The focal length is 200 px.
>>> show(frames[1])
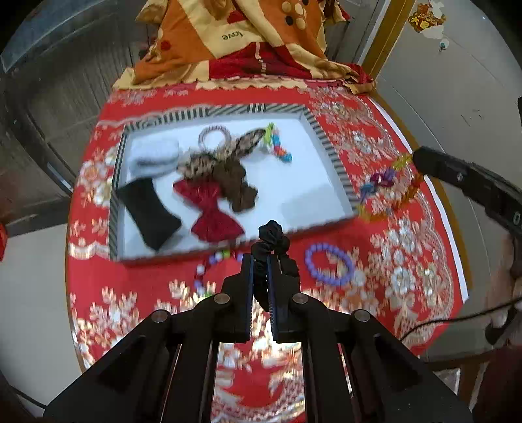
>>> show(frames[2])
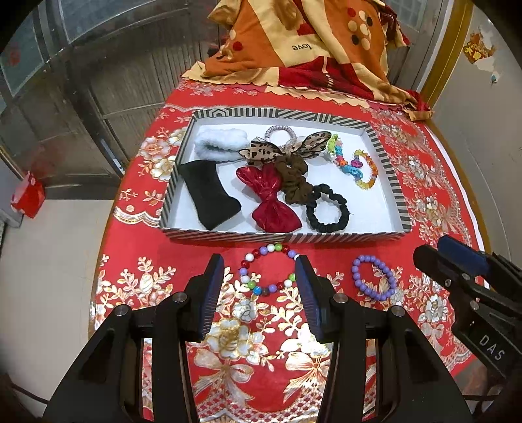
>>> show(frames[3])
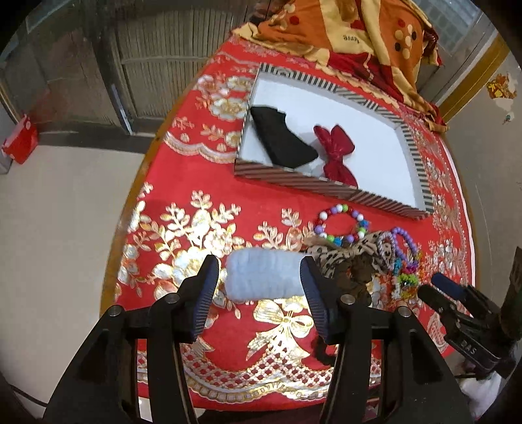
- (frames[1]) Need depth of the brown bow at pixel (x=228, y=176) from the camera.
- ~10.0 in
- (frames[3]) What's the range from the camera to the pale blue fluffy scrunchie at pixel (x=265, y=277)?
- ~6.4 in
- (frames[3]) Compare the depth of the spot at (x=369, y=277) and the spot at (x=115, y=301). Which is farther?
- The spot at (x=369, y=277)
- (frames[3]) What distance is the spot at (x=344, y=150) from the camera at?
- ~10.4 in
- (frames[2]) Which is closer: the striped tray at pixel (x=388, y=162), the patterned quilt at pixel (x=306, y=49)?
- The striped tray
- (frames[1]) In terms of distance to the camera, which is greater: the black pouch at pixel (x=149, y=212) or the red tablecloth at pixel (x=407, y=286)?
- The red tablecloth
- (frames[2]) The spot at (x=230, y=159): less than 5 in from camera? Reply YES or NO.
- NO
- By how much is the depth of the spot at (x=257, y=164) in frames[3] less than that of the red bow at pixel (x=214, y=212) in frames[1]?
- 1.4 in
